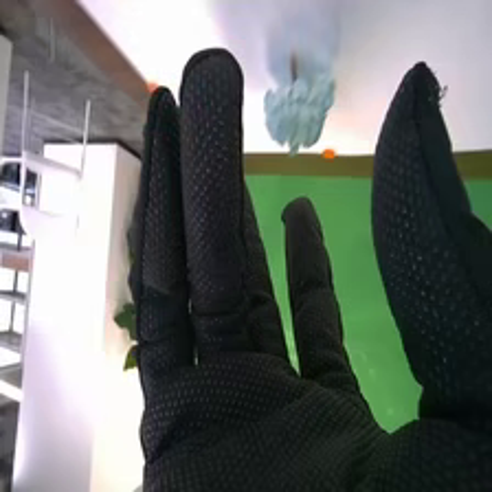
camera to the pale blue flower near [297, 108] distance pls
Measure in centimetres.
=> 14.6 cm.
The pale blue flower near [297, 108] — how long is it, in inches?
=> 1.5 in.
